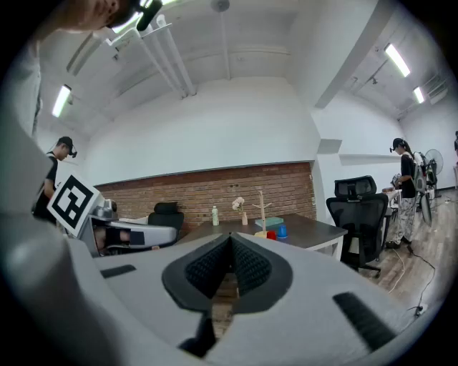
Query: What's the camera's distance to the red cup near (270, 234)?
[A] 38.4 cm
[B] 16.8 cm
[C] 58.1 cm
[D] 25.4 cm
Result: C
